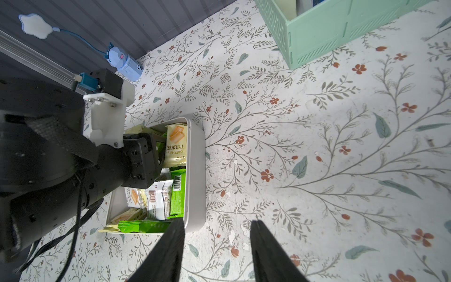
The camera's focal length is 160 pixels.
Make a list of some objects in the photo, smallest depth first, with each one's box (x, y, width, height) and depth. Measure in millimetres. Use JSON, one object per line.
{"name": "green plastic basket", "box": [255, 0, 177, 69], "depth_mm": 236}
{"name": "green snack packet", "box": [118, 220, 52, 13], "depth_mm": 246}
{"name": "white plastic bin", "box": [105, 117, 101, 115], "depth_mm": 247}
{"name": "white snack packet", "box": [146, 180, 27, 40], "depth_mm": 263}
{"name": "green snack packet", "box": [168, 169, 18, 49], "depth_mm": 266}

